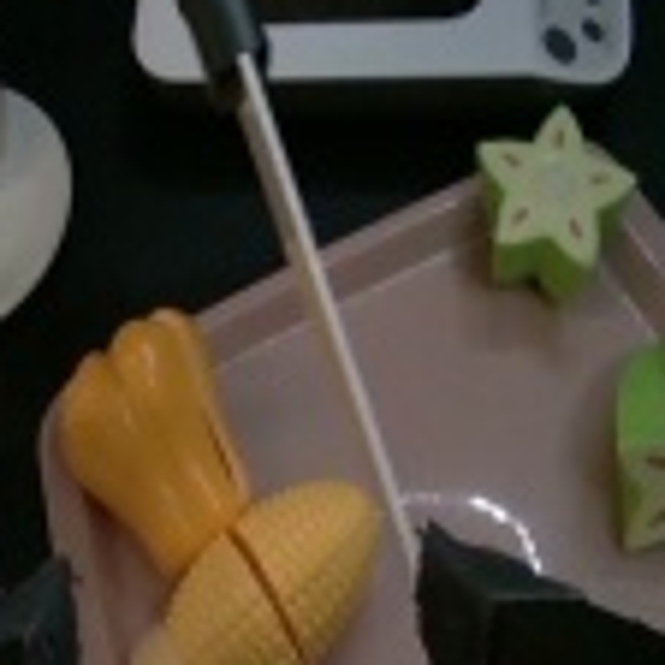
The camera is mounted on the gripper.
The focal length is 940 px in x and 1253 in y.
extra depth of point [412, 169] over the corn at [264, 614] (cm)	11.9
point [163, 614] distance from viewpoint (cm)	27.1
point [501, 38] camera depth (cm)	33.6
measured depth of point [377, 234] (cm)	33.1
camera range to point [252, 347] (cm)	32.0
